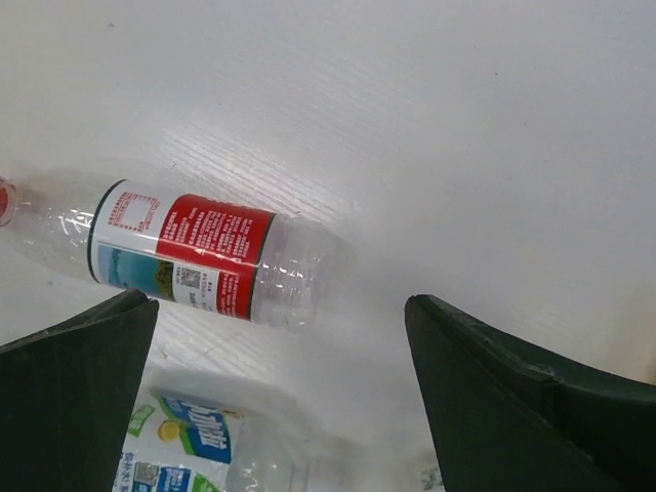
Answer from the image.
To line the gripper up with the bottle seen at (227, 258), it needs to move 3 centimeters to the left.
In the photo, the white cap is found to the right of the gripper.
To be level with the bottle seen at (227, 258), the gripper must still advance 6 centimeters.
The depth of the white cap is 28 centimeters.
